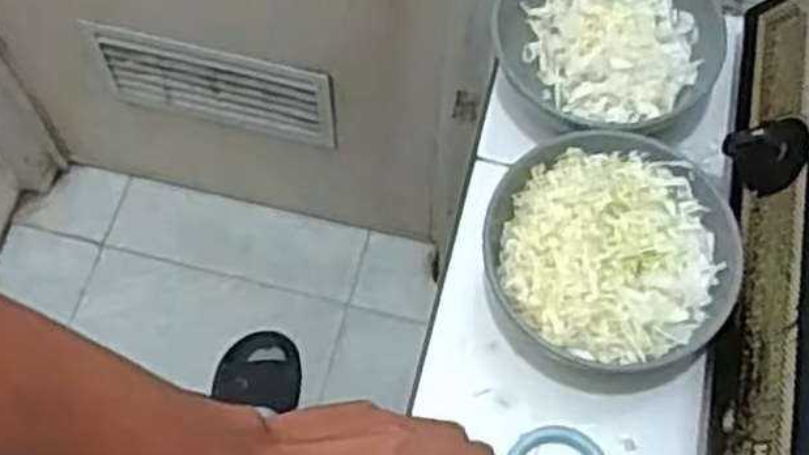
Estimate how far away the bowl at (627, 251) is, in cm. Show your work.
Endpoints: (481, 251), (742, 251)
Physical size ≈ 17.1 cm
Size in pixels = 742 - 481 = 261 px
Focal length ≈ 1010 px
Distance = focal length × physical size / size in pixels = 1010 × 17.1 / 261 = 66.2 cm
